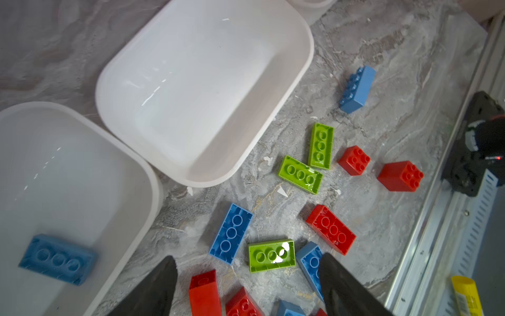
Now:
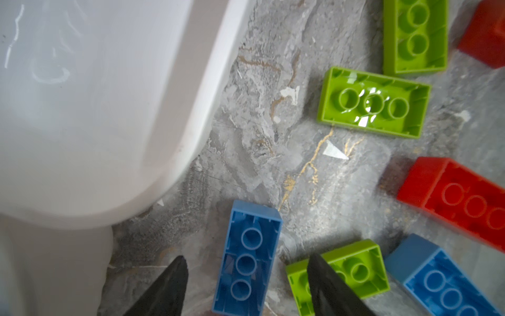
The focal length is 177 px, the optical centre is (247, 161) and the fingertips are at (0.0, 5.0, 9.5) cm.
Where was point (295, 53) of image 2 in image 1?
[273, 143]
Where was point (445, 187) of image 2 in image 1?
[323, 218]
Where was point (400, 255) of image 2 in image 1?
[303, 249]
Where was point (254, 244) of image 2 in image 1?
[238, 223]
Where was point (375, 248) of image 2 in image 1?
[292, 242]
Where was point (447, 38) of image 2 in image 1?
[332, 158]
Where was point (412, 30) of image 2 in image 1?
[319, 151]
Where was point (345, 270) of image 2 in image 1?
[277, 251]
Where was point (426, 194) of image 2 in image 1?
[314, 218]
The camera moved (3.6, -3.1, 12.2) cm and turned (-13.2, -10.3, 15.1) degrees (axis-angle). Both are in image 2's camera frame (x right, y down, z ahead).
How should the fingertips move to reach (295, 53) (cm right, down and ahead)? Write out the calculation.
In image 1: (273, 143)
Lens distortion: small, but non-square pixels can throw off triangulation
Depth ≈ 11.9 cm
Right of the camera ≈ 3.2 cm
Down from the camera ≈ -6.9 cm
From the fingertips = (right, down, depth) - fingertips = (3.2, -6.9, 11.9) - (0.0, 5.0, 9.5) = (3.2, -11.9, 2.4) cm
Between the fingers? no
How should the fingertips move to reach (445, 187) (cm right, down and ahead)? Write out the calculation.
In image 1: (323, 218)
Lens distortion: small
Corrected for the turn = (323, 218) rotated by (13.2, 10.3, -15.1) degrees = (369, 152)
Parallax in x = 369 - 445 = -76 px
Pixels from centre = 369 - 247 = 122 px
Depth = (focal length * move right - pixels from centre * move ahead) / parallax = (177 * 3.6 - 122 * 12.2) / (-76) = (637.2 - 1488.4) / (-76) = -851.2 / (-76) = 11.2 cm
Right of the camera ≈ 12.6 cm
Down from the camera ≈ 1.5 cm
From the fingertips = (right, down, depth) - fingertips = (12.6, 1.5, 11.2) - (0.0, 5.0, 9.5) = (12.6, -3.5, 1.7) cm
Between the fingers? no
